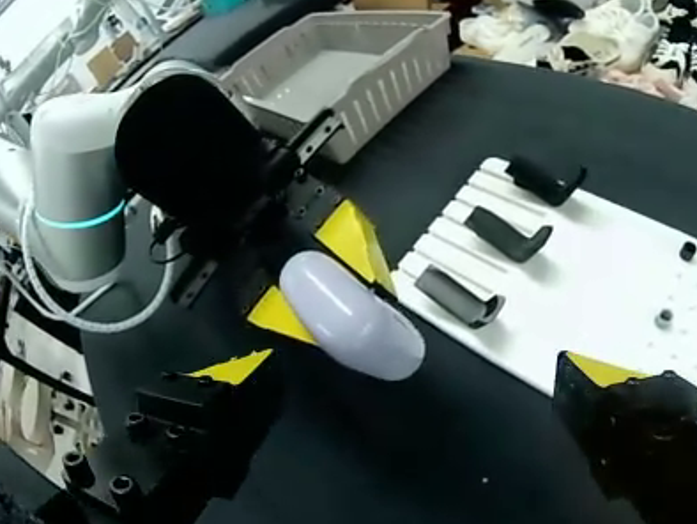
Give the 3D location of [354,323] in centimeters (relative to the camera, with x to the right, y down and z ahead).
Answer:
(0.2, 1.9, 11.5)

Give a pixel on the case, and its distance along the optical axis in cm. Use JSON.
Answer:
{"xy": [352, 315], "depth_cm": 11.6}

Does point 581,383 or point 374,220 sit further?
point 374,220

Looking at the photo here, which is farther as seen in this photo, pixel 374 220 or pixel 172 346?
pixel 172 346

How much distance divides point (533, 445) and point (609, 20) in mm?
939

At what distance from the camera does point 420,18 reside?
0.422 meters

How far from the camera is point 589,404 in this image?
2.84 inches

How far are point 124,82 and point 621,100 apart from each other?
298.3 cm

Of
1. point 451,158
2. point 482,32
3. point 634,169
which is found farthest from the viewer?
point 482,32

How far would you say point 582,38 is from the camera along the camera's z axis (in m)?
0.562

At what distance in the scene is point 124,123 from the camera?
148 millimetres

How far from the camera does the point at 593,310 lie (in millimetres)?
213

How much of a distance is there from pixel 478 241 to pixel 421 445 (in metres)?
0.161

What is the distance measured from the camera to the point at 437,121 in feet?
1.290

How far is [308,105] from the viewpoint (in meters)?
0.536

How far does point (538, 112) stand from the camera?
0.338m

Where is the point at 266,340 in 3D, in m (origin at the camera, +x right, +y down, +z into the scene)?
(-0.077, 0.073, 0.334)

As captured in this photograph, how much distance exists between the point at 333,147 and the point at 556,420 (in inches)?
13.24
